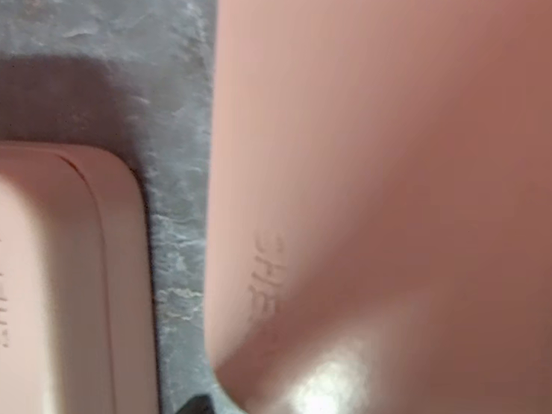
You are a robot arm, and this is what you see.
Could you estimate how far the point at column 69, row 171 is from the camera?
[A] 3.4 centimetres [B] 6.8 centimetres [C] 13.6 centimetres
C
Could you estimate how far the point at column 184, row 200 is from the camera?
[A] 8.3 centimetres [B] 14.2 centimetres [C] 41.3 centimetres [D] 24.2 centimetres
B
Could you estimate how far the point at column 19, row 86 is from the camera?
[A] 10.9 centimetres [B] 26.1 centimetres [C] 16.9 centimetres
C
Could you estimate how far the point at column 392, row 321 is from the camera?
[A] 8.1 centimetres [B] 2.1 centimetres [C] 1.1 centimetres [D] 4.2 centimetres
A
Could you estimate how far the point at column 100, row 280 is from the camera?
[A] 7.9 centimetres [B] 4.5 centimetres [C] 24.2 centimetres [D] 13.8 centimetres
D
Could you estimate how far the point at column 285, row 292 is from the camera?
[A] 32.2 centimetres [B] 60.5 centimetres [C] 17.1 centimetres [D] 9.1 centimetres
D
